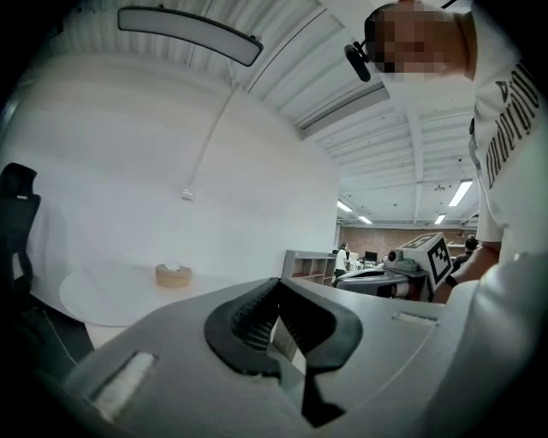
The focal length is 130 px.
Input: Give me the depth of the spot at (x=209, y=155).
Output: 0.97 m
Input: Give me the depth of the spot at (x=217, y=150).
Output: 1.01 m
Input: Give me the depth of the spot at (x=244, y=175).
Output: 1.17 m
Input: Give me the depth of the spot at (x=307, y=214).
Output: 1.68 m
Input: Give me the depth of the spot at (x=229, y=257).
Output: 1.08 m
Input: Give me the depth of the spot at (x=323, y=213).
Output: 1.89 m
